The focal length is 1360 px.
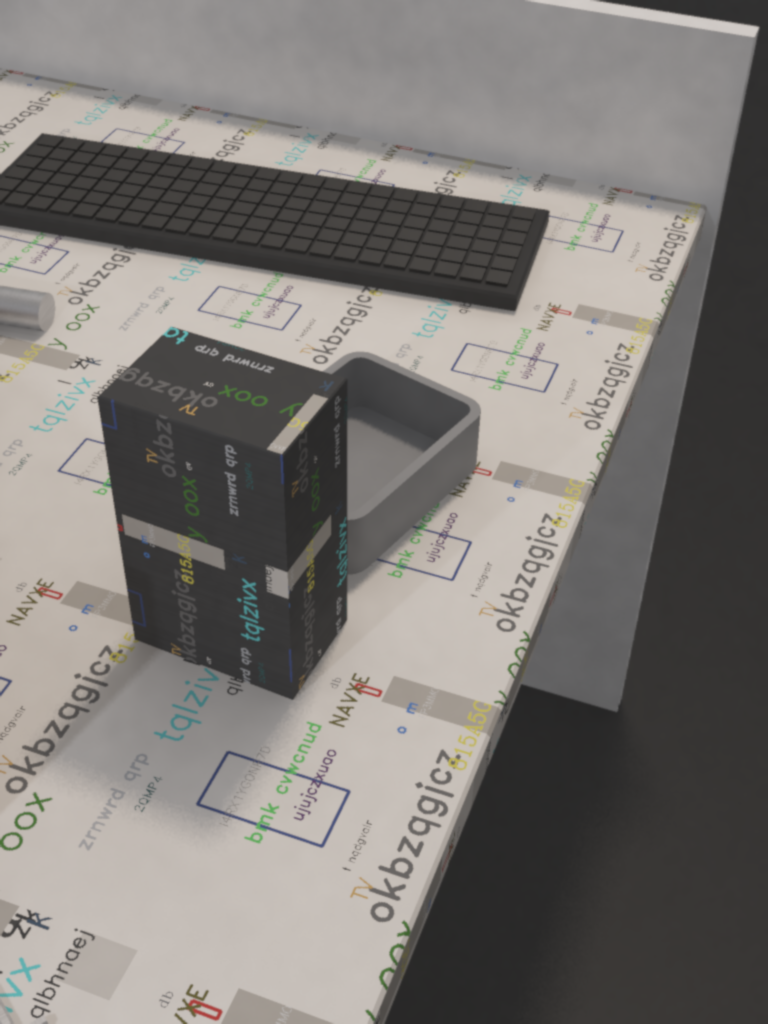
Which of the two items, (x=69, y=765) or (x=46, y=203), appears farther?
(x=46, y=203)

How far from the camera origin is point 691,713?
152.0 centimetres

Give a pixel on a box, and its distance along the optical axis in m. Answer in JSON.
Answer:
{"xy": [231, 506], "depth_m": 0.634}

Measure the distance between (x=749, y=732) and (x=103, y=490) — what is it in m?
0.920

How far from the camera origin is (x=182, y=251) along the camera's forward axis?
3.361 feet

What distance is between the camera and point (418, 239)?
1021mm

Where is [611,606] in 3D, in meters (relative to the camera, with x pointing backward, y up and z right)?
(-1.421, -0.098, 0.237)

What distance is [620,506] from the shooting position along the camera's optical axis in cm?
133.1

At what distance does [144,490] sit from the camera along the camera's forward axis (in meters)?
0.655

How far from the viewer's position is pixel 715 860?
1.378 meters

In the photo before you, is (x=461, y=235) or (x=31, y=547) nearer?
(x=31, y=547)

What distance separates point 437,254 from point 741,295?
1.272m

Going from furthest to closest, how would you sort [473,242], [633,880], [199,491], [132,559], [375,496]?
[633,880] → [473,242] → [375,496] → [132,559] → [199,491]

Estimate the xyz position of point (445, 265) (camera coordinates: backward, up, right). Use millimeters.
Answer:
(-994, 180, 45)

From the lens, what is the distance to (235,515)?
0.637 m

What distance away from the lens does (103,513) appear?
2.670 ft

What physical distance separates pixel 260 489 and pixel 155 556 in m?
0.094

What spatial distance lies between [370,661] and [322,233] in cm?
41.5
